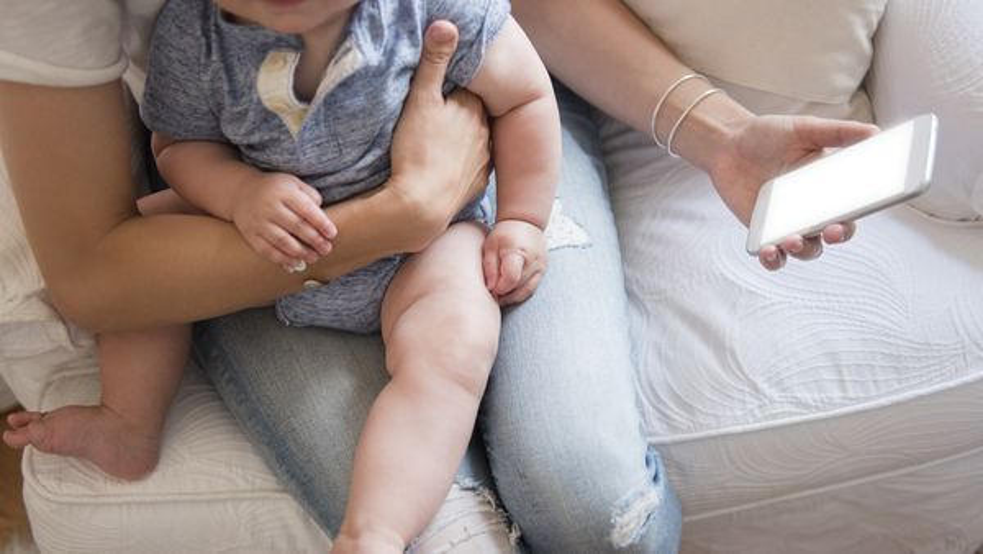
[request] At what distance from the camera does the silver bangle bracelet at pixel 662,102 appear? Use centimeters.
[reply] 115.5 cm
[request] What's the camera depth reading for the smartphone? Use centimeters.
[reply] 98.4 cm
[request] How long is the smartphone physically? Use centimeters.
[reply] 12.8 cm
